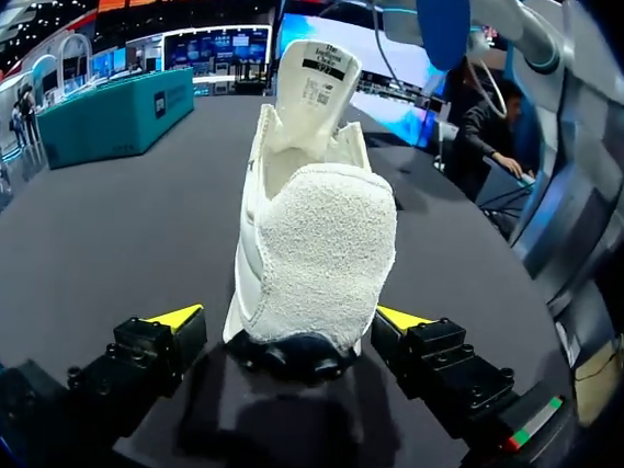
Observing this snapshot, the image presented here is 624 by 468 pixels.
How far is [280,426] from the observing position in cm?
10.2

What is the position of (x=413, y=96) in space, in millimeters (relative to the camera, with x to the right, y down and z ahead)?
(1251, -1627, 2243)

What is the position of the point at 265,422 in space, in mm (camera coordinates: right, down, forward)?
(-25, 113, 103)

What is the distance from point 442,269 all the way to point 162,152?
45.3cm

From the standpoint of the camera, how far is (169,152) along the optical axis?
32.9 cm

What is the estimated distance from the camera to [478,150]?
972 mm

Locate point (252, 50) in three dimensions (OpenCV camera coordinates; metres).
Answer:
(-1.291, -4.170, 3.948)

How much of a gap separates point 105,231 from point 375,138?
573 mm

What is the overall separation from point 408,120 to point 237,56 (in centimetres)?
425.7

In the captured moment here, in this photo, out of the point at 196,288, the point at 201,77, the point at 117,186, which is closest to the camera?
the point at 196,288

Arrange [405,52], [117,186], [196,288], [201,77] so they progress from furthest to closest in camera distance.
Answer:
1. [201,77]
2. [405,52]
3. [117,186]
4. [196,288]

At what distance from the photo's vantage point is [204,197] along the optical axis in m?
0.250

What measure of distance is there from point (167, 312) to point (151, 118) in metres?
0.386

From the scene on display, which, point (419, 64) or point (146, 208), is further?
point (419, 64)

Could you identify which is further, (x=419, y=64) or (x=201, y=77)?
(x=201, y=77)

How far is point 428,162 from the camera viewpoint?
474 mm

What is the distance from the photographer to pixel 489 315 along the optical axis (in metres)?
0.180

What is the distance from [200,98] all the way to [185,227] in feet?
2.603

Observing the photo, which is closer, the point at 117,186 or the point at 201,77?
the point at 117,186

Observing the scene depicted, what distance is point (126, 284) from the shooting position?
14.7cm

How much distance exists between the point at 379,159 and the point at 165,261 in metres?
0.399

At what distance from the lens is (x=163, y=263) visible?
0.172 metres

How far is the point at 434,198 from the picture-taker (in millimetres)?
341
